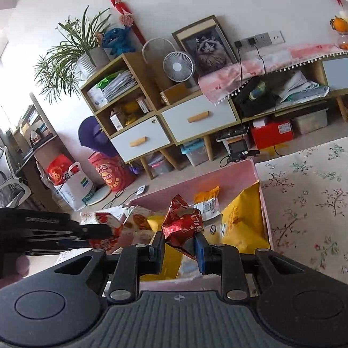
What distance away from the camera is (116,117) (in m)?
1.162

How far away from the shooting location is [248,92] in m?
0.857

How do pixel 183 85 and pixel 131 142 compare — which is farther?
pixel 131 142

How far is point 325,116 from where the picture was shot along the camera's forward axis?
0.826 meters

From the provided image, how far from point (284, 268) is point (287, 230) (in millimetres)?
173

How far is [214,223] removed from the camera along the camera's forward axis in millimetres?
278

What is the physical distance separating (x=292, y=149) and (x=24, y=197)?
2236 mm

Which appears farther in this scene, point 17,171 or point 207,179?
point 17,171

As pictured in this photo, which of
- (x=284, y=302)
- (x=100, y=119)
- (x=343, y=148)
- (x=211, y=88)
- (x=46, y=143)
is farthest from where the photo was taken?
(x=46, y=143)

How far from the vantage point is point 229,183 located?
0.327 meters

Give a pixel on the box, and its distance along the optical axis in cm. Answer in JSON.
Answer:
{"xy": [202, 185], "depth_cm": 34.2}

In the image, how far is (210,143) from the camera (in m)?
1.126

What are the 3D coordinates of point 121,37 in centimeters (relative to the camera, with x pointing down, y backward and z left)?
(-86.5, -100.8, 33.3)

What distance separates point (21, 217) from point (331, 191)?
0.370m

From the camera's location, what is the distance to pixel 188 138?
1.097 meters

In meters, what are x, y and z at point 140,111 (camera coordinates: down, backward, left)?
(-0.406, -1.237, 0.221)

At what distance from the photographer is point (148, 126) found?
3.617 feet

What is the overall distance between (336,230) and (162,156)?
1.143 m
